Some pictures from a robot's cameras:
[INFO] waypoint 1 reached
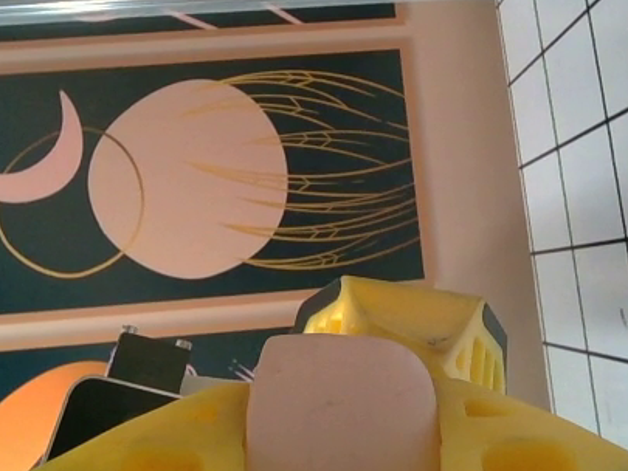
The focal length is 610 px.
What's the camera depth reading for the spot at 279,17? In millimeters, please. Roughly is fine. 808 mm
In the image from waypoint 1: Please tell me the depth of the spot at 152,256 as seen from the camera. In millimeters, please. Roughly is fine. 774 mm
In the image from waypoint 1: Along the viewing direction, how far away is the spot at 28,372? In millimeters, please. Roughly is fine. 755 mm
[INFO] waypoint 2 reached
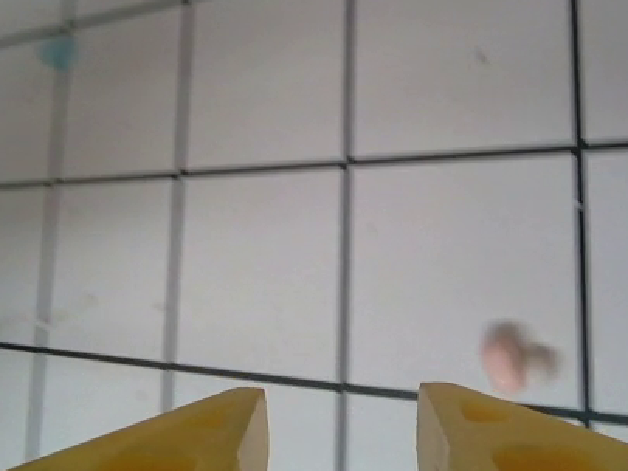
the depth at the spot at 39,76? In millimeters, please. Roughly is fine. 392 mm
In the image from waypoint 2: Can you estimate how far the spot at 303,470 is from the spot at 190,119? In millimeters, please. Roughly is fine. 184 mm
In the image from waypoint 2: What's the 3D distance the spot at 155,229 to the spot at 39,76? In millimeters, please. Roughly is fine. 148 mm
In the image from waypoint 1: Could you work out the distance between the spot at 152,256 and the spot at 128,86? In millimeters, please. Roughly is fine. 226 mm
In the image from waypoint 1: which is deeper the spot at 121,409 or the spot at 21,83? the spot at 21,83
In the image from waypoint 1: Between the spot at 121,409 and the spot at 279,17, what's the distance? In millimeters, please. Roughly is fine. 718 mm
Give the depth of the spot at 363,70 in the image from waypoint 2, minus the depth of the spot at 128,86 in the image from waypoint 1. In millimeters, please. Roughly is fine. -514 mm
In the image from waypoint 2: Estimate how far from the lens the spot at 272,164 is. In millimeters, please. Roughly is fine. 300 mm
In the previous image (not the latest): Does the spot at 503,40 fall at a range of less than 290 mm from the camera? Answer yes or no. no
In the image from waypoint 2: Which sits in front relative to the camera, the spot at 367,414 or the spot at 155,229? the spot at 367,414
